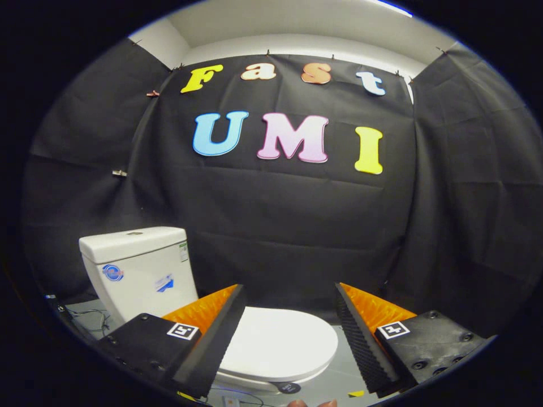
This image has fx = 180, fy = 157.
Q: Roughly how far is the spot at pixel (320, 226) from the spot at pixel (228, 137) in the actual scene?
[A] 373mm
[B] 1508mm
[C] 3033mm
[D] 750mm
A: D
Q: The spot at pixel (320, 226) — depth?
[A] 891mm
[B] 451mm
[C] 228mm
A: A
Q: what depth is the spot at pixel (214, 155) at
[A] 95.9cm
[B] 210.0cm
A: A
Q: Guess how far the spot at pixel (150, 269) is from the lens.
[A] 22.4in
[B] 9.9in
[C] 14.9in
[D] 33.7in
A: C
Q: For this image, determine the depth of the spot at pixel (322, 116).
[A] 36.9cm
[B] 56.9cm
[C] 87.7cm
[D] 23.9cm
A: C
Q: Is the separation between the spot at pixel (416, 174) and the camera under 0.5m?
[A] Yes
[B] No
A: B
